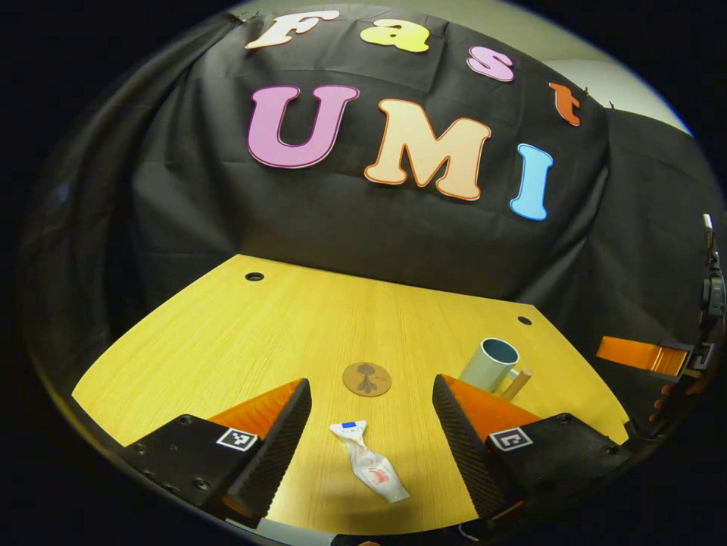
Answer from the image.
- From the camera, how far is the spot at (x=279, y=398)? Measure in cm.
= 10.9
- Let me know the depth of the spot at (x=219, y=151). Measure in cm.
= 54.6
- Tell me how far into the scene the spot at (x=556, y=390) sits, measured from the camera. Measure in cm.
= 36.2
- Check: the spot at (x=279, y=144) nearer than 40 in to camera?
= Yes
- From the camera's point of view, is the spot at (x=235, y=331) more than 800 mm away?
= No
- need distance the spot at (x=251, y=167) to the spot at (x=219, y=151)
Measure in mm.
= 134
